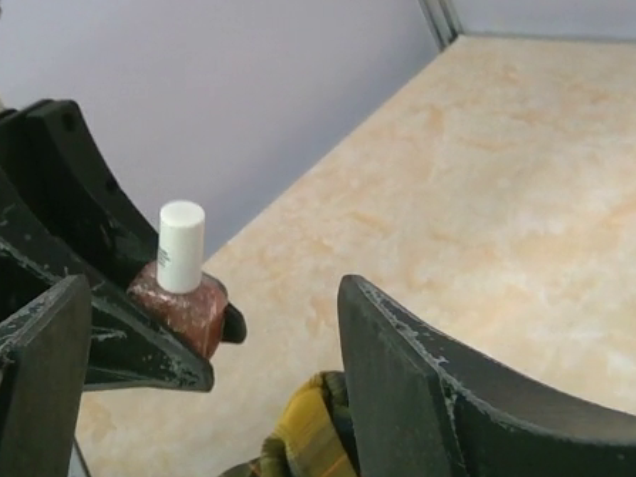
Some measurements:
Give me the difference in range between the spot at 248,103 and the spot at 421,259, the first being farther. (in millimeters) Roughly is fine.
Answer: 195
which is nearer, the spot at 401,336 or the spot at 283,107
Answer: spot at 401,336
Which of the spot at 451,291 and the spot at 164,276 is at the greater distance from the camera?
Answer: spot at 451,291
